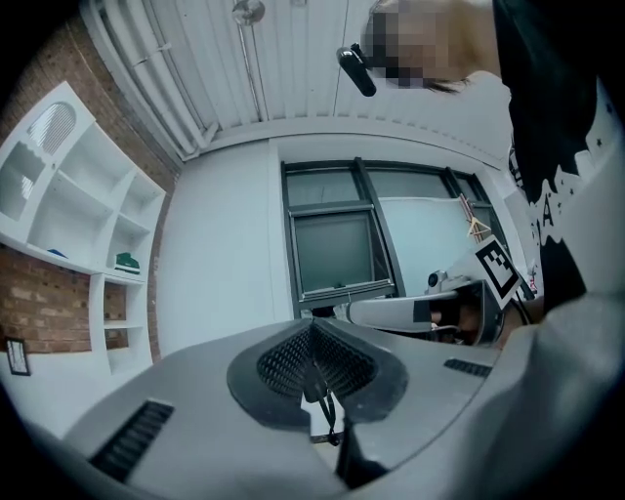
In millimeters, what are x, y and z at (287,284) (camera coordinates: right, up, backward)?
(-162, -238, -924)

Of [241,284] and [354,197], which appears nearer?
[241,284]

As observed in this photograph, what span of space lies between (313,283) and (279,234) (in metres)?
0.603

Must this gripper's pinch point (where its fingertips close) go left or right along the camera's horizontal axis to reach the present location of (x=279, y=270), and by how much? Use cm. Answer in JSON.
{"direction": "left", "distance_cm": 22.0}

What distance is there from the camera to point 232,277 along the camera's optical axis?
0.918 metres

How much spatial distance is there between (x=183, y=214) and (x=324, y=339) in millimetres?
1563

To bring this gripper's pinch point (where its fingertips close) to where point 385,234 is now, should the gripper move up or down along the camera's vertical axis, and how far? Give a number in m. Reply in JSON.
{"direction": "up", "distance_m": 0.174}

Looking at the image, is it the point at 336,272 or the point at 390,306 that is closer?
the point at 390,306

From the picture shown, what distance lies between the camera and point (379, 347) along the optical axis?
2.55 inches

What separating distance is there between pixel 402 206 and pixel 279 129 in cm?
160.0

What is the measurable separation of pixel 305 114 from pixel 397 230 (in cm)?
162.7

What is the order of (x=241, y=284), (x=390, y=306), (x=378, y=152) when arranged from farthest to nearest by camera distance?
(x=378, y=152) > (x=241, y=284) > (x=390, y=306)

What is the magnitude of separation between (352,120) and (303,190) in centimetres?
103.2

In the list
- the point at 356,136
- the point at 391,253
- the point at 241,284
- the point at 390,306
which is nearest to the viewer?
the point at 390,306

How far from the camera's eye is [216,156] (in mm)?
1281

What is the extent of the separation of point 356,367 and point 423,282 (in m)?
1.659

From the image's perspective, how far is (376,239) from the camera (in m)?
1.379

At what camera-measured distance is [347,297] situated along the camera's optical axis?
3.766 feet

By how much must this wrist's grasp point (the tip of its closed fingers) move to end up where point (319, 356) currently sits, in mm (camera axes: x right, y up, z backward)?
(-3, -29, 14)

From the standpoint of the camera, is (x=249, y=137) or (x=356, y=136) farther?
(x=356, y=136)

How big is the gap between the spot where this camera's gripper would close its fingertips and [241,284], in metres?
0.950

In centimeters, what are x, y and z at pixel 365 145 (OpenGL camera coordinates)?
(62.0, 120.9, -147.4)

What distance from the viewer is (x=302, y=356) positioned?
93 mm

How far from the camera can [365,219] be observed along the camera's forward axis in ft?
4.903

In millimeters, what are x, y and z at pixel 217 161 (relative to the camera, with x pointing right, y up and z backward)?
(-996, 901, -1254)

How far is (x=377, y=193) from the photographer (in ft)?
5.215

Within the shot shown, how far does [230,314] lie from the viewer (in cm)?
84.4
